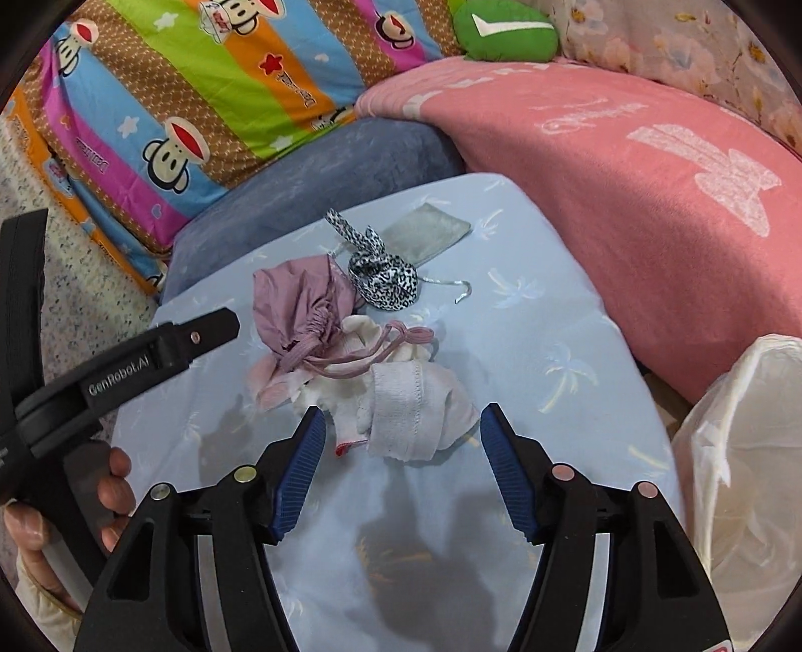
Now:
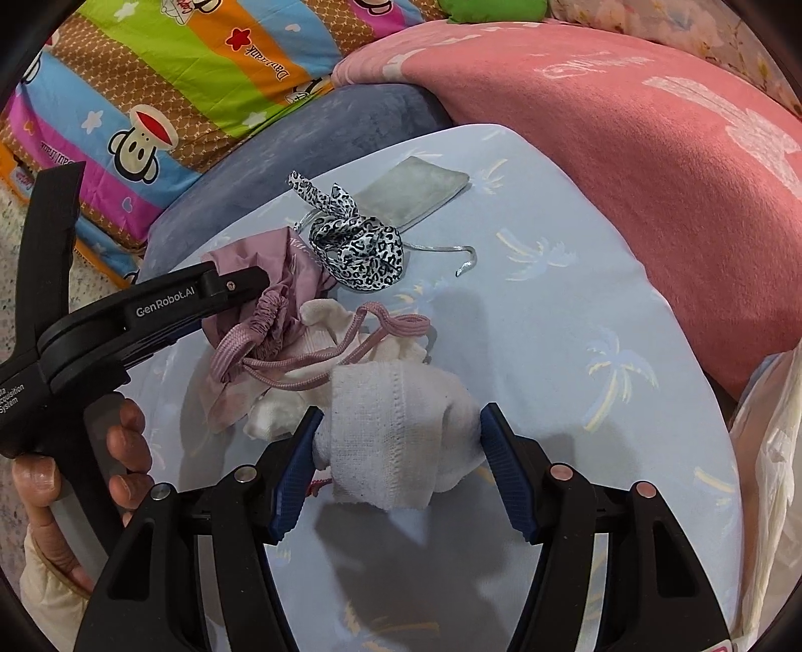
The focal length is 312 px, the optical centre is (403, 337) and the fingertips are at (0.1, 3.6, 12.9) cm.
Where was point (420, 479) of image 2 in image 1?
[428, 442]
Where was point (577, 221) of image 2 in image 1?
[550, 263]
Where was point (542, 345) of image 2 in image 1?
[513, 353]
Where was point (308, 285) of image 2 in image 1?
[346, 303]
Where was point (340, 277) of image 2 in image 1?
[370, 298]
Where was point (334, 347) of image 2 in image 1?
[365, 349]
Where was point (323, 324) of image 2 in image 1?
[356, 333]
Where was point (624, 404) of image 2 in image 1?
[571, 396]
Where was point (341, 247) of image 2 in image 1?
[371, 276]
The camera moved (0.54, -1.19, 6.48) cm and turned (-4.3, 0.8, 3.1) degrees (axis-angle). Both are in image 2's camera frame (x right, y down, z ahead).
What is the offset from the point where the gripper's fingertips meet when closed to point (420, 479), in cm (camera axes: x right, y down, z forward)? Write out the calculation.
In image 1: (428, 442)
Lens distortion: too large to triangulate
Depth by eye ≈ 9.9 cm
Right of the camera ≈ 0.6 cm
Down from the camera ≈ 4.9 cm
From the fingertips = (right, down, depth) − fingertips = (0.6, 4.9, 9.9) − (0.1, 3.6, 12.9) = (0.5, 1.3, -3.0) cm
Between the fingers? maybe
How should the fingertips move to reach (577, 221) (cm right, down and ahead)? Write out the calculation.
In image 1: (550, 263)
Lens distortion: too large to triangulate
Depth by eye ≈ 16.6 cm
Right of the camera ≈ 11.1 cm
Down from the camera ≈ -7.4 cm
From the fingertips = (right, down, depth) − fingertips = (11.1, -7.4, 16.6) − (0.1, 3.6, 12.9) = (11.0, -11.0, 3.7) cm
Between the fingers? no
